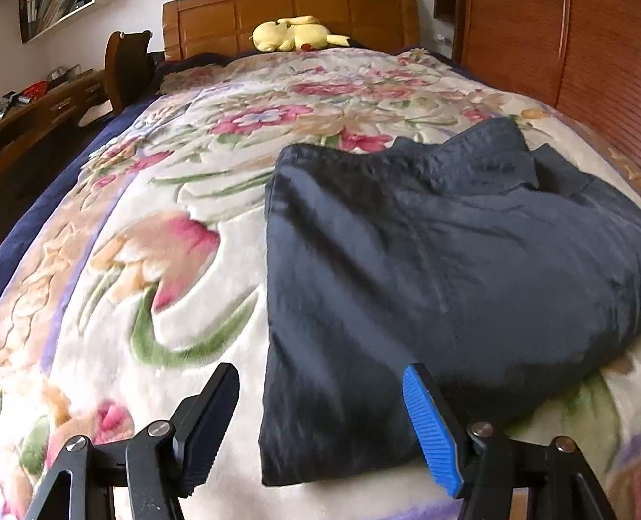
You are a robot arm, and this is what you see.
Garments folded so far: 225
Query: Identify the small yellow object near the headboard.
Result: It is a yellow plush toy.
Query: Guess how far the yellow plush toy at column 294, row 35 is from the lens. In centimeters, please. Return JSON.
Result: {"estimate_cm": 119.9}
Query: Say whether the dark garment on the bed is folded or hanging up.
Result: folded
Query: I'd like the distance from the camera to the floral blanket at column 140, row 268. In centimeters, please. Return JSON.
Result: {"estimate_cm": 25.8}
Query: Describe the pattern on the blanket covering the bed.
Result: large flowers with green leaves
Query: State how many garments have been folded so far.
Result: So far, 225 garments have been folded.
